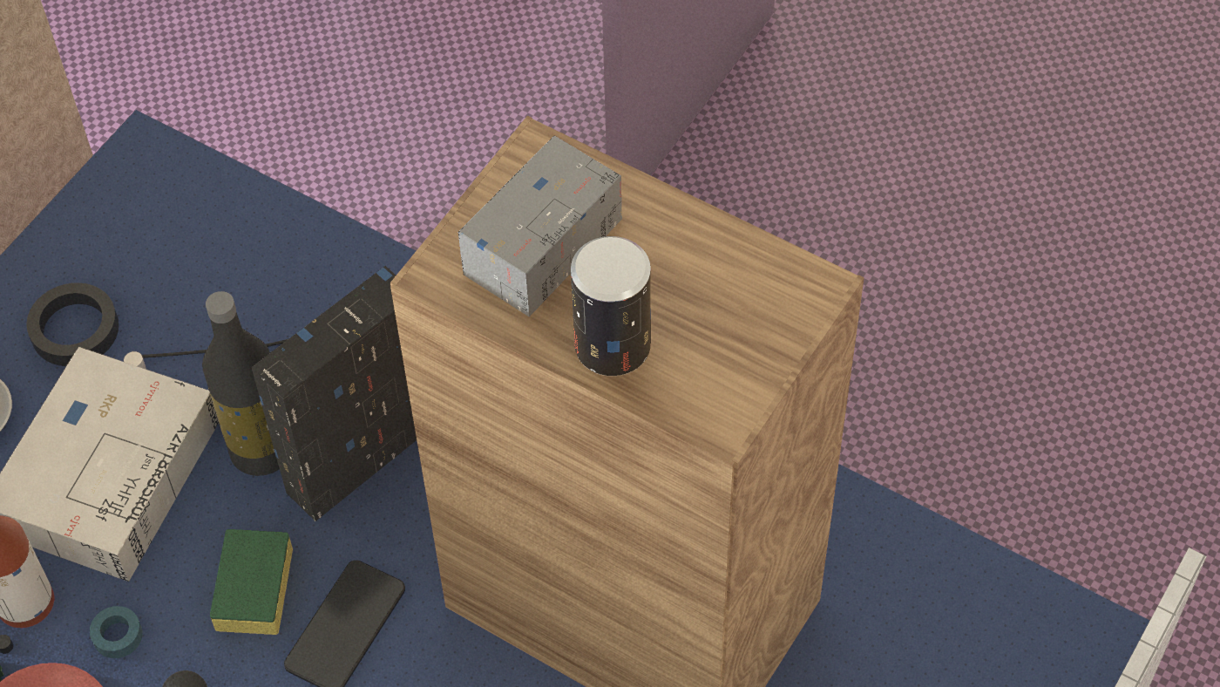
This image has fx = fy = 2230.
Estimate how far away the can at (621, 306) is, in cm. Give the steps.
Actual size ≈ 6.4 cm
Edges: (572, 306), (650, 306)
Apparent size = 650 − 572 = 78 px
Depth = focal length × actual size / apparent size = 2230 × 6.4 / 78 = 183.0 cm
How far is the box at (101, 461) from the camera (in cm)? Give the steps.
Actual size ≈ 24.0 cm
Edges: (50, 553), (152, 371)
Apparent size = √((152 − 50)² + (553 − 371)²) = 209 px
Depth = focal length × actual size / apparent size = 2230 × 24.0 / 209 = 256.1 cm
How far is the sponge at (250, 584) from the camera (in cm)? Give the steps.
Actual size ≈ 11.8 cm
Edges: (242, 632), (259, 531)
Apparent size = √((259 − 242)² + (632 − 531)²) = 102 px
Depth = focal length × actual size / apparent size = 2230 × 11.8 / 102 = 258.0 cm
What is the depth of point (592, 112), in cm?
398.3
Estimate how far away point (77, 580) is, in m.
2.530
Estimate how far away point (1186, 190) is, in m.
3.867
